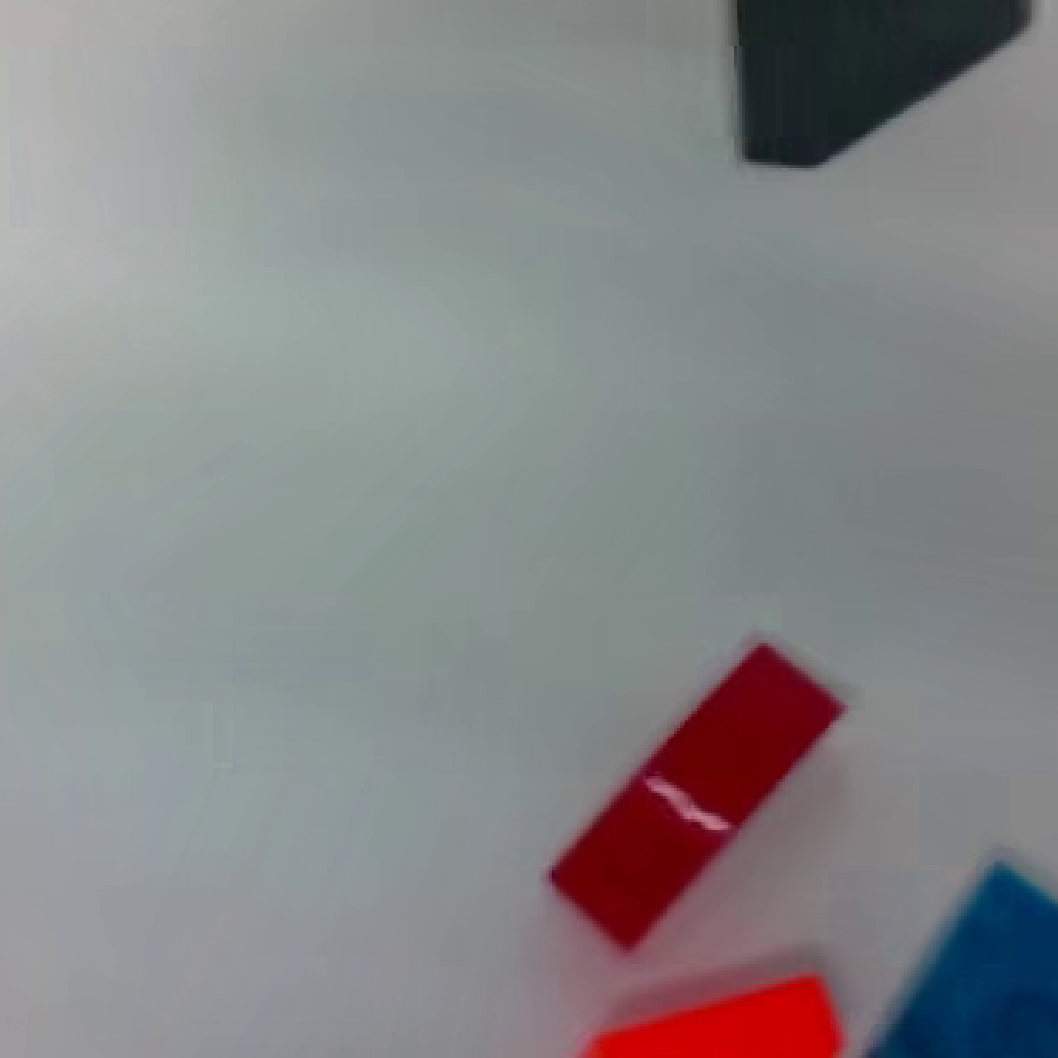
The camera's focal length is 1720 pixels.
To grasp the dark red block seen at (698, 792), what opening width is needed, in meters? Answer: My estimate is 0.015 meters.
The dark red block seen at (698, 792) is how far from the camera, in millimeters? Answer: Its depth is about 239 millimeters.
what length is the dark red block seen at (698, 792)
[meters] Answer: 0.047 meters, roughly.
